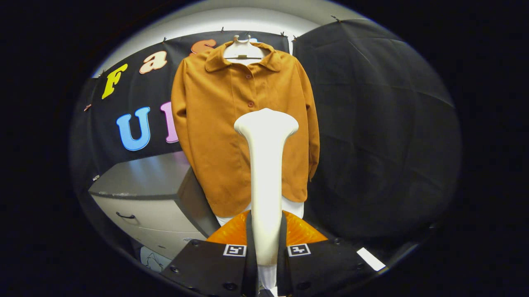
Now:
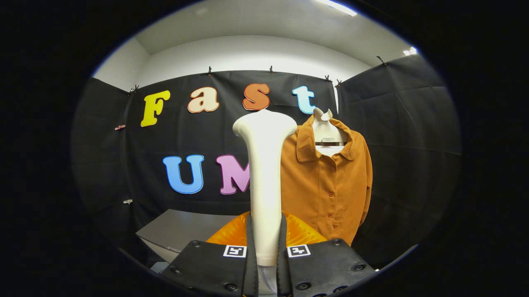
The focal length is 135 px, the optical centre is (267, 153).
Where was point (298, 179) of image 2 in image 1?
[207, 87]
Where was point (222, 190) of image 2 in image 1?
[168, 139]
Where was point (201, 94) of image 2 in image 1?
[153, 57]
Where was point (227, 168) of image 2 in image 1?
[170, 114]
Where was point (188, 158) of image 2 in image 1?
[136, 113]
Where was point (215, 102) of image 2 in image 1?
[164, 61]
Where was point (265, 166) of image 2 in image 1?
moved
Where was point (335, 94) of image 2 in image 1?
[290, 46]
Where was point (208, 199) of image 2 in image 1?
[154, 150]
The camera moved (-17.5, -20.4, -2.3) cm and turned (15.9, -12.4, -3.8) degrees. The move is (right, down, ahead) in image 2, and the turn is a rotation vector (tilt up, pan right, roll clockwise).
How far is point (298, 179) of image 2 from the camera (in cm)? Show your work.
Match in image 1: (207, 87)
Lens distortion: too large to triangulate
Depth ~ 39.2 cm
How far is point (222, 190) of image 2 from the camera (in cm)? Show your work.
Match in image 1: (168, 139)
Lens distortion: too large to triangulate
Depth ~ 84.3 cm
